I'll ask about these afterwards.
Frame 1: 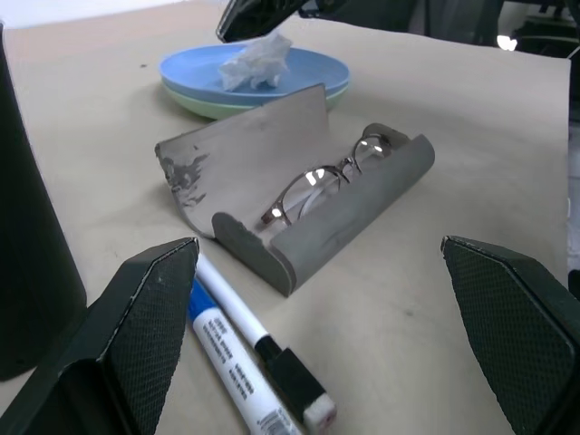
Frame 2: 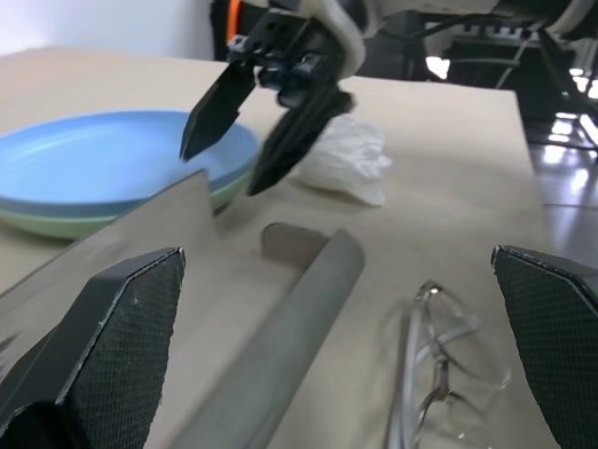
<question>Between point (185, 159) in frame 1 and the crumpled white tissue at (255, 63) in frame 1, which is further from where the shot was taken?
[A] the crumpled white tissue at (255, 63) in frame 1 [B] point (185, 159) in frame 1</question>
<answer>[A]</answer>
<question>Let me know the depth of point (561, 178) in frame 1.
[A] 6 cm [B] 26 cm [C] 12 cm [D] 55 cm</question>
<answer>[B]</answer>
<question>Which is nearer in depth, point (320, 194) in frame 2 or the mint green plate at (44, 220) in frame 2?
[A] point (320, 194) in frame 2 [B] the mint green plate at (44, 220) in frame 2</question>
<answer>[B]</answer>
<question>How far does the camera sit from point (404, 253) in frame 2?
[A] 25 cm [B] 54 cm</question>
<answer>[A]</answer>
